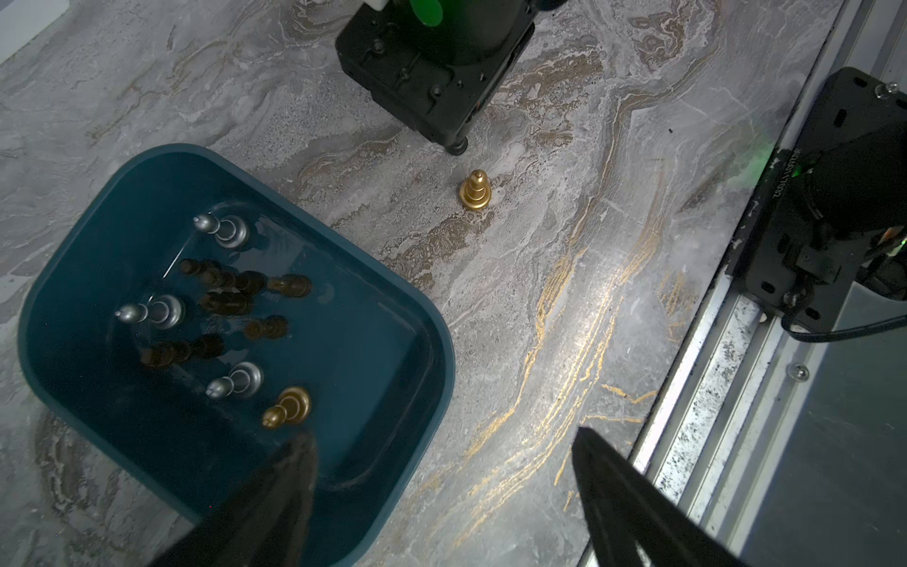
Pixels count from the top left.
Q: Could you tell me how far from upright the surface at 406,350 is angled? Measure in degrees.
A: 86
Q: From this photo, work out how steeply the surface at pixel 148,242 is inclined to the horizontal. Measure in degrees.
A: 85
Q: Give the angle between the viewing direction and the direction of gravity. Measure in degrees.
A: 4
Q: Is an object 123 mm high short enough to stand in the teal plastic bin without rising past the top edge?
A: nope
